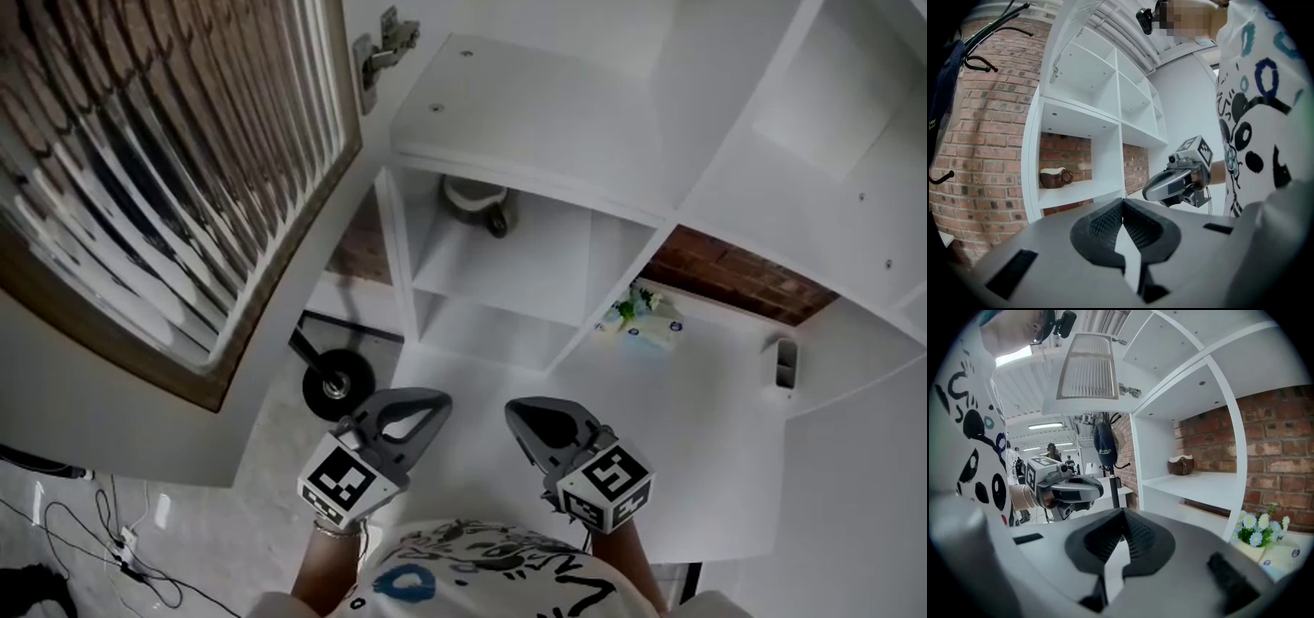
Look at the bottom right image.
What's the distance to the cup at (1180,465) from the camera position? In cm, please. Return JSON. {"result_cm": 28.7}
What's the distance to the point at (1192,410) from the camera position? In cm, please. Return JSON. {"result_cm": 24.8}
What's the distance to the point at (1099,436) from the camera position? In cm, please. Return JSON. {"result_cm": 55.0}
What's the distance to the point at (1180,478) from the camera position? In cm, please. Return JSON. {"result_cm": 27.0}
